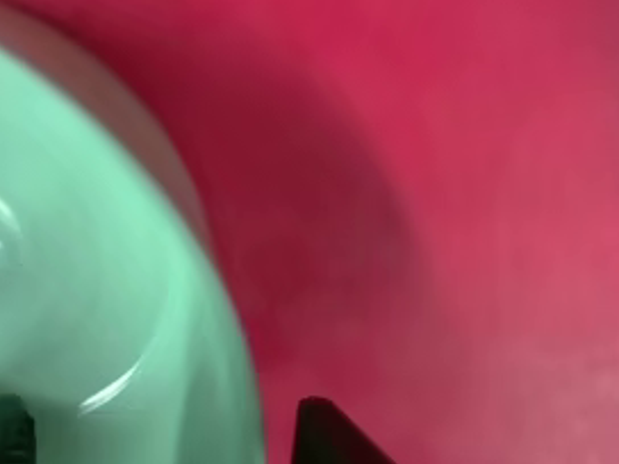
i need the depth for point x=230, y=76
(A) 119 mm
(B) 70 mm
A
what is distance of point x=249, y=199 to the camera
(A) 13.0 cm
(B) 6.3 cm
A
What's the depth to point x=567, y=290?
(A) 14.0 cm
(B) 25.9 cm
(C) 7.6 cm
A
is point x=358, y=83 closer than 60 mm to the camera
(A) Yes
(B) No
B
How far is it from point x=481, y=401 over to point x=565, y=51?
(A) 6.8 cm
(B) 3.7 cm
A
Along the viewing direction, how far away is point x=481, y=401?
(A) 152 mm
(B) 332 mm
A
